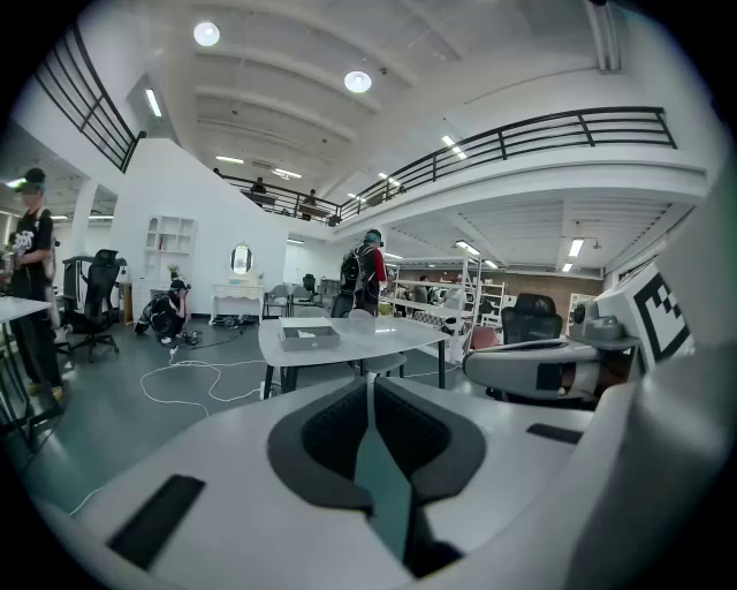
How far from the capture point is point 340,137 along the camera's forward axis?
15.337ft

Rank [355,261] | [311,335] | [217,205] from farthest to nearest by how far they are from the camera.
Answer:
[217,205] > [355,261] > [311,335]

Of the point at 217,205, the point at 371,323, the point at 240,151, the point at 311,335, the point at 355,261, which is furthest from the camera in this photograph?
the point at 240,151

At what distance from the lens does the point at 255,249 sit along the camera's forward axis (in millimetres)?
3098

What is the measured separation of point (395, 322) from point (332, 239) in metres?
4.947

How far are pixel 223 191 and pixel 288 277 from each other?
12.121 feet

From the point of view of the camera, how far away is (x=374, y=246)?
1.956 meters

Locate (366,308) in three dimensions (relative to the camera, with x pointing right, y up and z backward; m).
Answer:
(-0.024, -0.155, -1.857)

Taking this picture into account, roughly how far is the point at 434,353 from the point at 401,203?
2680 millimetres

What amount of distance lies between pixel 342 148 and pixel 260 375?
7.127 m

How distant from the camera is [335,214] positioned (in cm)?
580.0

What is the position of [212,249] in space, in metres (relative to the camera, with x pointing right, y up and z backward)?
(-2.951, 0.839, -2.579)

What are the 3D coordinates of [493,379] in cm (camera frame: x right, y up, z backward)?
(10.0, -6.9, -11.4)

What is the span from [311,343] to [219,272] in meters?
3.361

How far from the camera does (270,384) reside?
41.73 inches

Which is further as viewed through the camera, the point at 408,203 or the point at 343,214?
the point at 343,214

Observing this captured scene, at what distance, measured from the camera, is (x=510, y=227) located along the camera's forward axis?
302.5 cm

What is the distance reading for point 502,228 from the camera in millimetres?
3170

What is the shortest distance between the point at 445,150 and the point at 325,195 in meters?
5.792

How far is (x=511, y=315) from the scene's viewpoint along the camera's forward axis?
1.114 m

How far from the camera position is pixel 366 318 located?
1512mm

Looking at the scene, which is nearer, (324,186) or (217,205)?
(217,205)
